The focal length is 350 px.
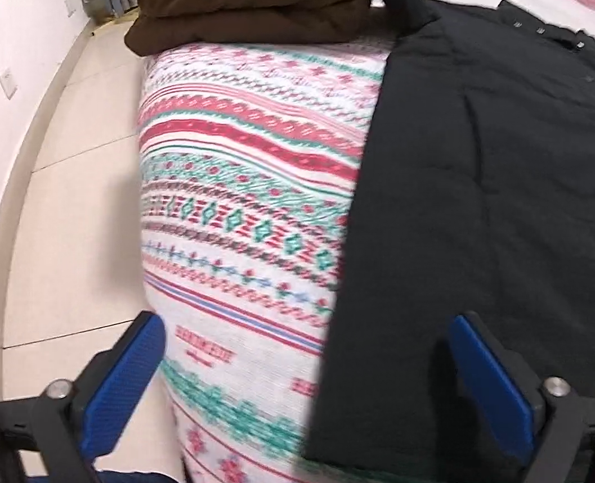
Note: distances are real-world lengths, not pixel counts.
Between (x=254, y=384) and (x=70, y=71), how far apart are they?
167.1 centimetres

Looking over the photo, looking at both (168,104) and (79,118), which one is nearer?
(168,104)

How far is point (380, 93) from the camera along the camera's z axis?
10.28 inches

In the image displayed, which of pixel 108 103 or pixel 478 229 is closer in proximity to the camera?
pixel 478 229

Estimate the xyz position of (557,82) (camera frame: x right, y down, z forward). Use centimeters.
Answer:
(31.8, -18.8, 30.1)

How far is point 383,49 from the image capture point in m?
0.35

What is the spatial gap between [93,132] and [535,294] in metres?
1.18

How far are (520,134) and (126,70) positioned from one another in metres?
1.41

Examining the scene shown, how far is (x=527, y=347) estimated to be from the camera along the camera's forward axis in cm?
13.2

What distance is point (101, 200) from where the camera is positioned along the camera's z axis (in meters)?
0.79

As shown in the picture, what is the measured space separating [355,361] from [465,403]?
0.05m

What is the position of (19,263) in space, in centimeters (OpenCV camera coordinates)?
(-72.7, 7.3, 69.0)

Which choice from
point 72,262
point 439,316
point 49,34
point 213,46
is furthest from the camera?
point 49,34

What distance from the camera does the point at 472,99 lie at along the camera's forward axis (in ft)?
0.85

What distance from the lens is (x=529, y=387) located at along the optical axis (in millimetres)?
66

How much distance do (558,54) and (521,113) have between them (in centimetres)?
27.2

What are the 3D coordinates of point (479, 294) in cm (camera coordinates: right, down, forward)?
(8.7, 2.7, 14.9)

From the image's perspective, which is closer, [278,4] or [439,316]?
[439,316]

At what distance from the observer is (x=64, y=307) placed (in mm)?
637

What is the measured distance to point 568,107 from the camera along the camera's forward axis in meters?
0.27

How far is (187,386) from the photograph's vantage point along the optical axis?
15.4 cm

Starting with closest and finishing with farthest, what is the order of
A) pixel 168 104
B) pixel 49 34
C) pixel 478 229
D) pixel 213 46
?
pixel 478 229
pixel 168 104
pixel 213 46
pixel 49 34

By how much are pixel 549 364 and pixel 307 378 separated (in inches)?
4.60
